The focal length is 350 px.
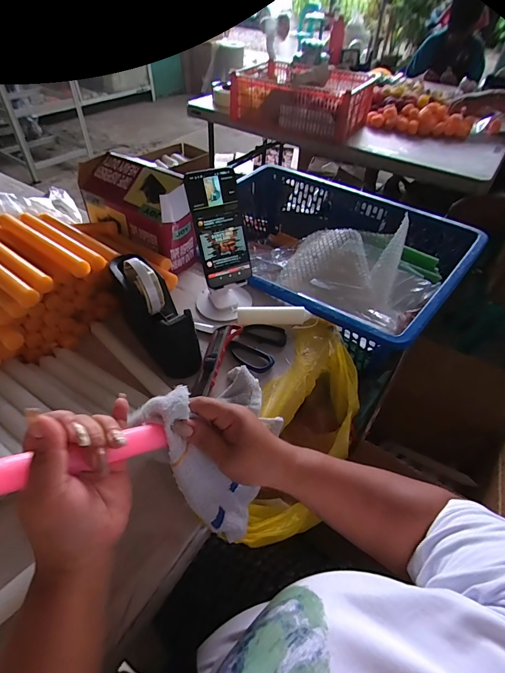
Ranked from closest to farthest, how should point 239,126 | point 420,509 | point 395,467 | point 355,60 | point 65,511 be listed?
point 65,511 < point 420,509 < point 395,467 < point 239,126 < point 355,60

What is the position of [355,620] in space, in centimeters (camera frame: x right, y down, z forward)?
(6.6, 18.2, 22.3)

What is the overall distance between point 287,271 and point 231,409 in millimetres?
500

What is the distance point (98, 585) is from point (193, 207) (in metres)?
0.434

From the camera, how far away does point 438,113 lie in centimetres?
133.9

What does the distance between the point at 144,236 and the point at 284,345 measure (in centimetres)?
31.8

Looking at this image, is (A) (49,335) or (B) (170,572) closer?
(B) (170,572)

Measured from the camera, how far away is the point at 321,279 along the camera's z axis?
0.724 m

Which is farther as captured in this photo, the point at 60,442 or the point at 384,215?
the point at 384,215

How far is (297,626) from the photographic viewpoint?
23.4 centimetres

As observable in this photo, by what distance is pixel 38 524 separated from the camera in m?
0.230

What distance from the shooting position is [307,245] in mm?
805

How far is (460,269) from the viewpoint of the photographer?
626 mm

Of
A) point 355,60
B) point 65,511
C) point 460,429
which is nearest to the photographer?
point 65,511

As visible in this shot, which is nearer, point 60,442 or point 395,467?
point 60,442

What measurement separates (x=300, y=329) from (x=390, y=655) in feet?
1.352

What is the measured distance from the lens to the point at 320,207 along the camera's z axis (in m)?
0.930

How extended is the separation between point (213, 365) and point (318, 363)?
0.161m

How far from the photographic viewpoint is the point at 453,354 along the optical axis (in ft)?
2.649

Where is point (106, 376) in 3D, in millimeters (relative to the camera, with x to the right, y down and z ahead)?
(-204, 56, 485)

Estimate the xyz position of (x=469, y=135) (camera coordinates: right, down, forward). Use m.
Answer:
(0.817, -0.760, 1.310)

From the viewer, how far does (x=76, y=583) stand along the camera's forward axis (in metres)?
0.235

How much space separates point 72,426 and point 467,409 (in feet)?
2.750
